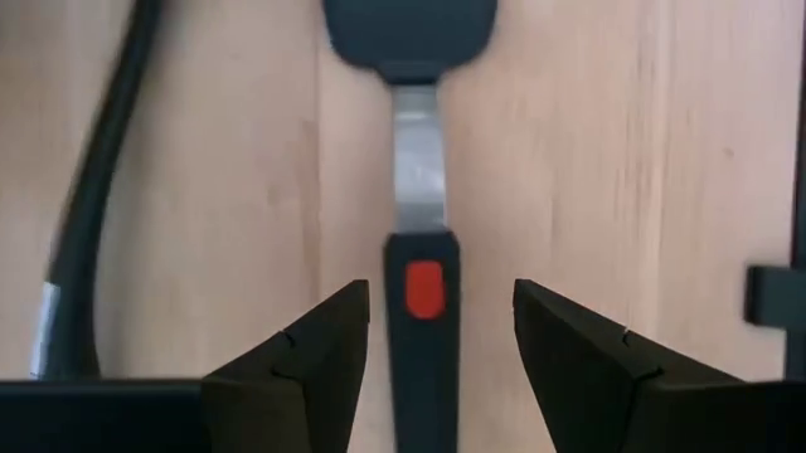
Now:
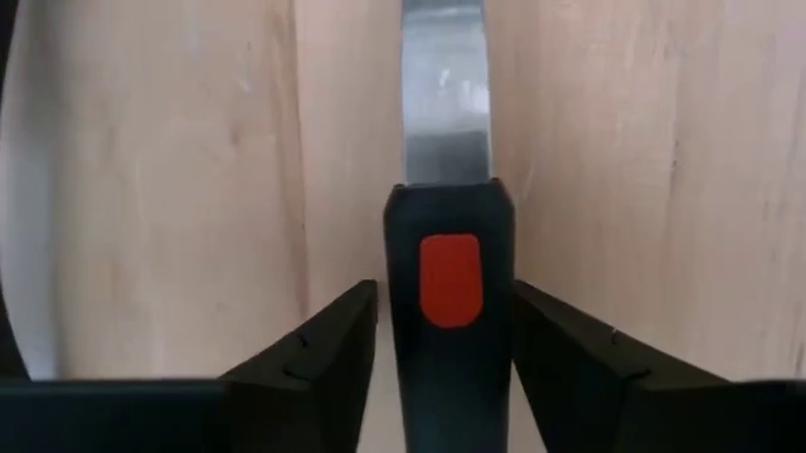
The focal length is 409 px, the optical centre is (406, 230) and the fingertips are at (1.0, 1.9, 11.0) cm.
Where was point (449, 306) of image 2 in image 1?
[423, 306]
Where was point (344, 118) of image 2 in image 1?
[351, 186]
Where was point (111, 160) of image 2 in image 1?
[179, 210]
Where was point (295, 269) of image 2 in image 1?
[311, 283]
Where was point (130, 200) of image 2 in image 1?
[189, 237]
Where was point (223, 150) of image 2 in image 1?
[263, 205]
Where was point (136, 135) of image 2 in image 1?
[200, 194]
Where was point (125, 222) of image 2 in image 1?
[184, 251]
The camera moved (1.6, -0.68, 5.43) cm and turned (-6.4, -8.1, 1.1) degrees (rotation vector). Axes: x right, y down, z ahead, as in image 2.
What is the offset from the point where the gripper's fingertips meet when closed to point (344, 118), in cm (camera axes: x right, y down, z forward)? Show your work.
Match in image 1: (351, 186)
Lens distortion: small
With the camera's turn undone = (351, 186) rotated by (6.4, 8.1, -1.1) degrees = (407, 140)
Parallax in x = 407 - 344 = 63 px
Pixels from centre = 407 - 406 = 1 px
Depth = (focal length * move right - pixels from centre * move ahead) / parallax = (409 * 1.6 - 1 * 5.43) / 63 = (654.4 - 5.43) / 63 = 648.97 / 63 = 10.3 cm
Right of the camera = (x - centre x) * depth / focal length = (344 - 406) * 10.3 / 409 = -1.6 cm
Down from the camera = (y - centre y) * depth / focal length = (118 - 230) * 10.3 / 409 = -2.8 cm
Offset = (right, down, depth) - fingertips = (-1.6, -2.8, 10.3) - (1.0, 1.9, 11.0) = (-2.6, -4.7, -0.7) cm
Between the fingers? no
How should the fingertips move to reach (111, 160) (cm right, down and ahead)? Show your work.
Match in image 1: (179, 210)
Lens distortion: small
With the camera's turn undone = (179, 210) rotated by (6.4, 8.1, -1.1) degrees = (247, 170)
Parallax in x = 247 - 111 = 136 px
Pixels from centre = 247 - 406 = -159 px
Depth = (focal length * move right - pixels from centre * move ahead) / parallax = (409 * 1.6 - (-159) * 5.43) / 136 = (654.4 - (-863.37)) / 136 = 1517.77 / 136 = 11.2 cm
Right of the camera = (x - centre x) * depth / focal length = (111 - 406) * 11.2 / 409 = -8.1 cm
Down from the camera = (y - centre y) * depth / focal length = (160 - 230) * 11.2 / 409 = -1.9 cm
Offset = (right, down, depth) - fingertips = (-8.1, -1.9, 11.2) - (1.0, 1.9, 11.0) = (-9.1, -3.8, 0.2) cm
Between the fingers? no
